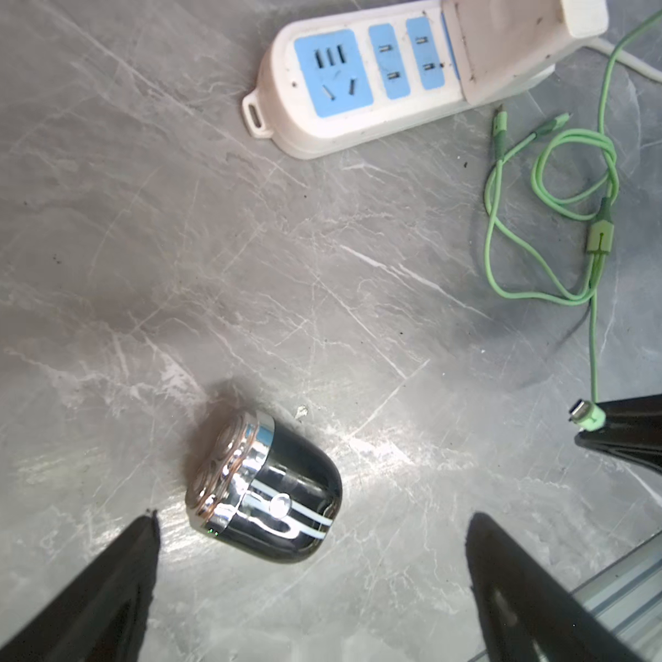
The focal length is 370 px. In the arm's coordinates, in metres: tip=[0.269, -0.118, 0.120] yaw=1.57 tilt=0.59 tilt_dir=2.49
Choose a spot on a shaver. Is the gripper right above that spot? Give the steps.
Shaver: at (265, 488)
Spot straight below the gripper: (252, 446)
Error right in the image ≈ 0.006 m
Error up in the image ≈ -0.019 m
Image right, in the arm's axes = (cos(yaw), sin(yaw)) = (cos(1.57), sin(1.57)) = (0.001, 1.000)
Image up, in the arm's axes = (-sin(yaw), cos(yaw)) = (-1.000, 0.001)
Move = error right × image right + error up × image up = 0.006 × (0.001, 1.000) + (-0.019) × (-1.000, 0.001) = (0.019, 0.006) m
New position = tip + move = (0.269, -0.118) + (0.019, 0.006) = (0.288, -0.112) m
Length of the move = √(0.019² + 0.006²) = 0.01992 m
Lined up (within 0.02 m)? 0.01992 < 0.02, so yes
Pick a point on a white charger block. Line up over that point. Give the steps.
White charger block: at (357, 76)
Spot straight below the gripper: (252, 446)
Error right in the image ≈ 0.053 m
Error up in the image ≈ 0.163 m
Image right, in the arm's axes = (cos(yaw), sin(yaw)) = (cos(1.57), sin(1.57)) = (0.001, 1.000)
Image up, in the arm's axes = (-sin(yaw), cos(yaw)) = (-1.000, 0.001)
Move = error right × image right + error up × image up = 0.053 × (0.001, 1.000) + 0.163 × (-1.000, 0.001) = (-0.163, 0.053) m
New position = tip + move = (0.269, -0.118) + (-0.163, 0.053) = (0.106, -0.065) m
Length of the move = √((-0.163)² + 0.053²) = 0.171 m
Lined up before moving (within 0.02 m)? 0.171 ≥ 0.02, so no
